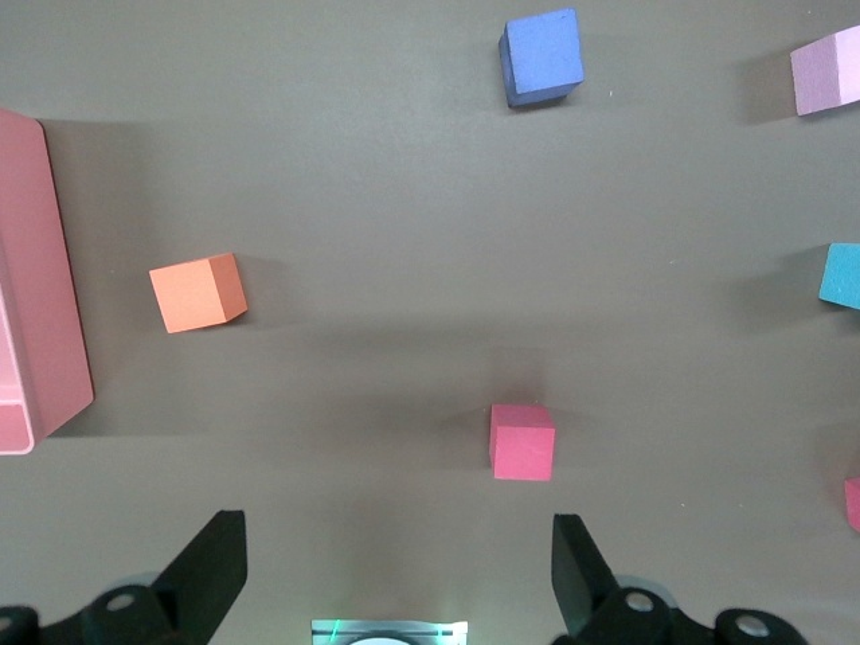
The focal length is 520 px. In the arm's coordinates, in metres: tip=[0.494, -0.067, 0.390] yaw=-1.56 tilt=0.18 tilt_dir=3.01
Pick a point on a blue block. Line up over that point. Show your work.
Blue block: at (539, 46)
Spot straight below the gripper: (433, 288)
Offset right in the image ≈ 0.096 m
Offset up in the image ≈ 0.217 m
Image right, in the arm's axes = (cos(yaw), sin(yaw)) = (cos(-1.56), sin(-1.56)) = (0.011, -1.000)
Image up, in the arm's axes = (-sin(yaw), cos(yaw)) = (1.000, 0.011)
Move = offset right × image right + offset up × image up = 0.096 × (0.011, -1.000) + 0.217 × (1.000, 0.011) = (0.218, -0.094) m
Goal = tip + move = (0.494, -0.067) + (0.218, -0.094) = (0.712, -0.161) m
Distance to move = √(0.218² + (-0.094)²) = 0.237 m
Lined up already (within 0.02 m)? 0.237 ≥ 0.02, so no
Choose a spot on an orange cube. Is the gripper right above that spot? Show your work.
Orange cube: at (198, 292)
Spot straight below the gripper: (433, 288)
Offset right in the image ≈ -0.220 m
Offset up in the image ≈ 0.013 m
Image right, in the arm's axes = (cos(yaw), sin(yaw)) = (cos(-1.56), sin(-1.56)) = (0.011, -1.000)
Image up, in the arm's axes = (-sin(yaw), cos(yaw)) = (1.000, 0.011)
Move = offset right × image right + offset up × image up = -0.220 × (0.011, -1.000) + 0.013 × (1.000, 0.011) = (0.011, 0.220) m
Goal = tip + move = (0.494, -0.067) + (0.011, 0.220) = (0.505, 0.153) m
Distance to move = √(0.011² + 0.220²) = 0.220 m
Lined up (within 0.02 m)? 0.220 ≥ 0.02, so no
